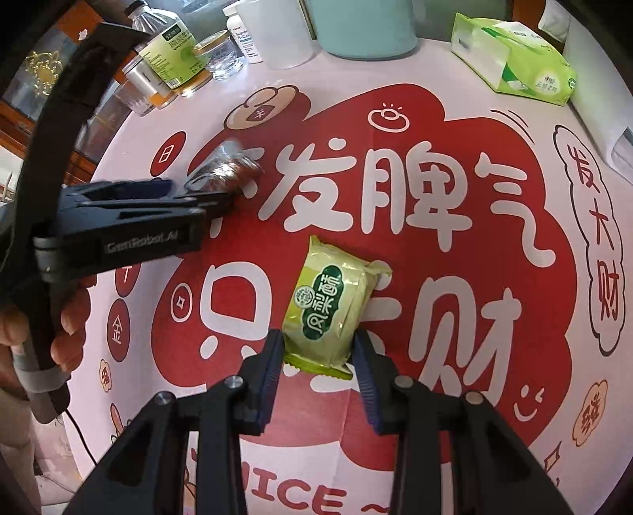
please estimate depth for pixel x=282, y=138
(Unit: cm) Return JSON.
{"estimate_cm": 17.4}
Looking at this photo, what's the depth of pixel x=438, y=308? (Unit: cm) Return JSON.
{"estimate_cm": 12.1}
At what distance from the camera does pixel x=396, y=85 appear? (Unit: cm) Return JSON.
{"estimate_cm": 16.3}
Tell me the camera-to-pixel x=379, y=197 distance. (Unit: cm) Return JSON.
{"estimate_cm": 14.3}
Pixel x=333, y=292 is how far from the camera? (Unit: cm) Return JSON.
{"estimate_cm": 11.4}
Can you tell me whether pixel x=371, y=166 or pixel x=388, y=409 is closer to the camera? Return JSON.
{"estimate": "pixel x=388, y=409"}
